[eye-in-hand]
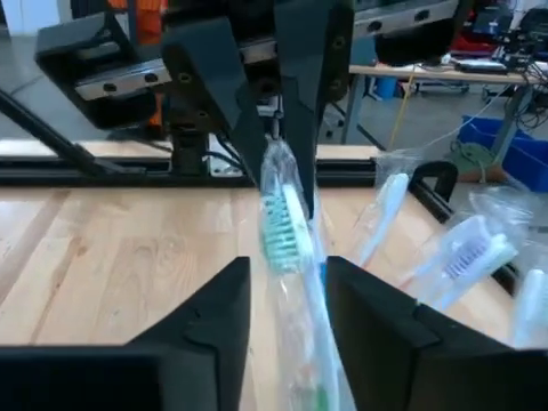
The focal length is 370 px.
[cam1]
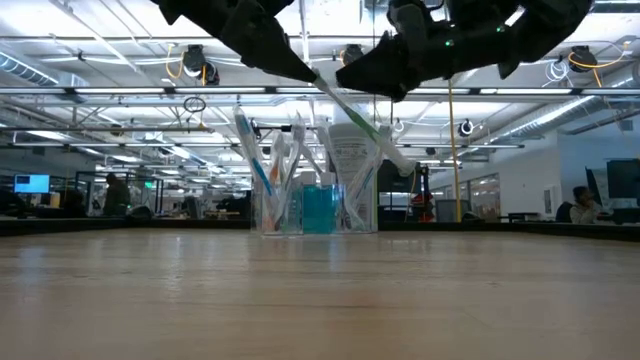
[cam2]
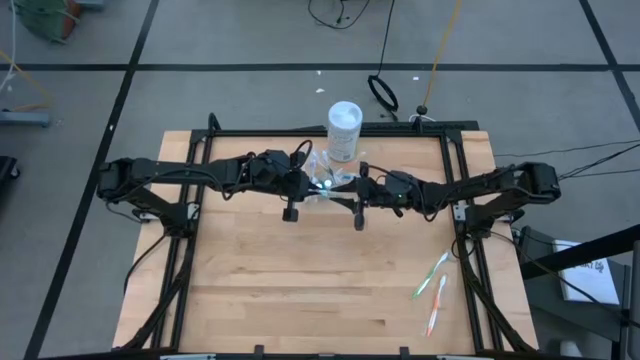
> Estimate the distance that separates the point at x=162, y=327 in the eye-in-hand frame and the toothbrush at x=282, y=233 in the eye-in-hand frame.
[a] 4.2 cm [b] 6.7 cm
[b] 6.7 cm
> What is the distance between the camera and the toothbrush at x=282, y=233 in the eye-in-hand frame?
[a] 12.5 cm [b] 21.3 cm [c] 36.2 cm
[a] 12.5 cm
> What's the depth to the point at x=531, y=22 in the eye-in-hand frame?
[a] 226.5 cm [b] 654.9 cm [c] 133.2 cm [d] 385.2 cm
[d] 385.2 cm
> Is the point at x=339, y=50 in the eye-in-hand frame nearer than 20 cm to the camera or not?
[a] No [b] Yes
[b] Yes
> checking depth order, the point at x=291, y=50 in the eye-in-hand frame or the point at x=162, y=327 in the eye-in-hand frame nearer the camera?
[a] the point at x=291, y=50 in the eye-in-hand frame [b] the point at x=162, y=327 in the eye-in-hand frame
[b] the point at x=162, y=327 in the eye-in-hand frame
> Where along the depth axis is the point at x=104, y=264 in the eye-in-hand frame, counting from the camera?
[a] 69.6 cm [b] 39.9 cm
[b] 39.9 cm
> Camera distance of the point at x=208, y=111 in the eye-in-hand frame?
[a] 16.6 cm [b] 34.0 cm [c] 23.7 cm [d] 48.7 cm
[a] 16.6 cm
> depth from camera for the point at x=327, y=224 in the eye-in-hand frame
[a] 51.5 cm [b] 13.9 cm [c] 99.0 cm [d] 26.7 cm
[a] 51.5 cm
